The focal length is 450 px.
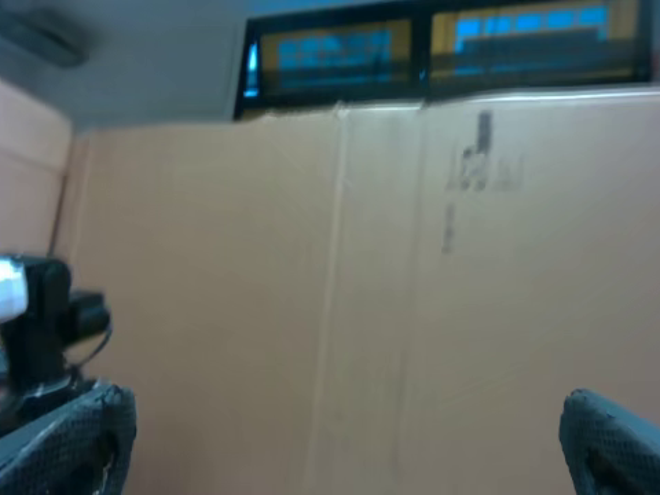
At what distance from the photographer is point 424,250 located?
686mm

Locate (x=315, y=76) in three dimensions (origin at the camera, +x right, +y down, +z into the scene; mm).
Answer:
(-62, -774, 2017)

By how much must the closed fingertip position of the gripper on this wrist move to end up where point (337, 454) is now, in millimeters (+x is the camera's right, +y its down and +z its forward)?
(9, 291, 605)

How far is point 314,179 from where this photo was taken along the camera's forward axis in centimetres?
78.3

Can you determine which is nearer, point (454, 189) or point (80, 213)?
point (454, 189)

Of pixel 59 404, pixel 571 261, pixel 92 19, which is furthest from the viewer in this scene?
pixel 92 19

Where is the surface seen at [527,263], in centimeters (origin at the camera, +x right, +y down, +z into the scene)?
(28.2, 2.3, 62.3)

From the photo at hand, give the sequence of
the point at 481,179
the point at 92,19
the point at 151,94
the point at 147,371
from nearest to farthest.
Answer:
the point at 481,179, the point at 147,371, the point at 151,94, the point at 92,19

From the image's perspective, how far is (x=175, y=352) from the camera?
0.858m

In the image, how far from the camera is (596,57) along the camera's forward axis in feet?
5.011

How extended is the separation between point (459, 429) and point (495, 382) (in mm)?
85

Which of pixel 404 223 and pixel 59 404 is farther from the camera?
pixel 404 223

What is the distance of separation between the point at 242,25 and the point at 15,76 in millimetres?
1581

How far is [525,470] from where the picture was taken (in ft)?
1.937

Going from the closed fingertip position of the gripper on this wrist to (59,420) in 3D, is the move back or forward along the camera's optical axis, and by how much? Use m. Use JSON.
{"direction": "back", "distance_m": 0.019}

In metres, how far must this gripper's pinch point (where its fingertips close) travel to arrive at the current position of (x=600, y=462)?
0.048

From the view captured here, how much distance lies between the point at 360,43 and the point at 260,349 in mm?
1596

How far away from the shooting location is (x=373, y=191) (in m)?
0.734

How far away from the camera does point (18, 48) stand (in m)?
2.829

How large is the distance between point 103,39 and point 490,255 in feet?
9.059

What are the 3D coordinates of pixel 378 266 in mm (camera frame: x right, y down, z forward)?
(79, 30, 712)

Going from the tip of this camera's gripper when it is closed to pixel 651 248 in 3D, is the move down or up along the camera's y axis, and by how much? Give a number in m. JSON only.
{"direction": "up", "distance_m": 0.033}

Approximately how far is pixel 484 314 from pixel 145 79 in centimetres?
240.9

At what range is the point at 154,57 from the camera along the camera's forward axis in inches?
95.69

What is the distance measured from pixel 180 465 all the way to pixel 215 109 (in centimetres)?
181.3

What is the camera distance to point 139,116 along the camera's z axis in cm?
245.5
